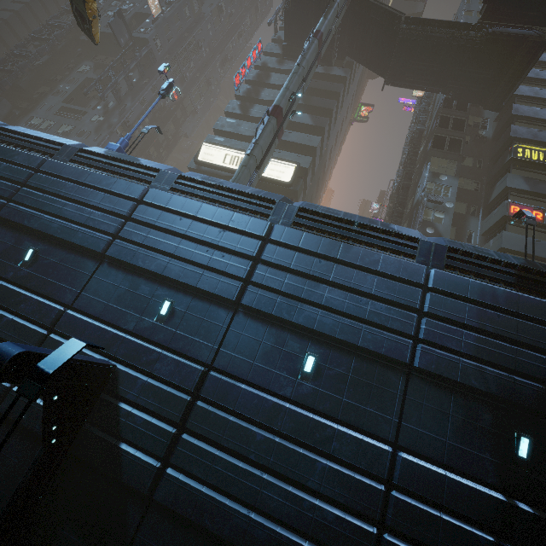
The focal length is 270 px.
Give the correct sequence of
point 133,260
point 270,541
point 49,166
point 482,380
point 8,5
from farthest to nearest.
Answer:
1. point 8,5
2. point 49,166
3. point 133,260
4. point 482,380
5. point 270,541

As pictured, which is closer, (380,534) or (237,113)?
(380,534)

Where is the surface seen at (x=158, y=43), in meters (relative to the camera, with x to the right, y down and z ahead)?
(-16.98, -34.03, 40.41)

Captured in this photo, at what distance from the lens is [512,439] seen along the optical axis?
7.69 metres

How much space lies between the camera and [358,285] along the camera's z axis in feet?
31.6

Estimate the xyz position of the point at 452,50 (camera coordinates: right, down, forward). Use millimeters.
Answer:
(16240, -20097, 24688)

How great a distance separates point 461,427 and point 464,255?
19.8ft

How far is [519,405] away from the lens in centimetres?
788

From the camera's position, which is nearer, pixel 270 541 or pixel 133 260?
pixel 270 541

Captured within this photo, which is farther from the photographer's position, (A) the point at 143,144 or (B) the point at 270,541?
(A) the point at 143,144

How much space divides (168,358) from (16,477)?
5.40m

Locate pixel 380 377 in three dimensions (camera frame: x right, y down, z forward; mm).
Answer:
(3391, 3284, 8578)

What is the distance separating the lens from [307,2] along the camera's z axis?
2789 cm

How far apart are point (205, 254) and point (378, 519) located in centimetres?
955

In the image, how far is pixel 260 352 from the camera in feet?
30.0

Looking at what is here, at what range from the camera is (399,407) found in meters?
8.21

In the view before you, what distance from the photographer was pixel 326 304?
9.45 metres

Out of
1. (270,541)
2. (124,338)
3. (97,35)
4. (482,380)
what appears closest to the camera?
(270,541)

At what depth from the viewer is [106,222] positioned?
11562 mm

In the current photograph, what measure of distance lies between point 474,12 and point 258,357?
5201 centimetres

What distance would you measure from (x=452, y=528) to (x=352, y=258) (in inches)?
309

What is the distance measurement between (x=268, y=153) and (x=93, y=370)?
50.0 feet

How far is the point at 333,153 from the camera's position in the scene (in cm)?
4184
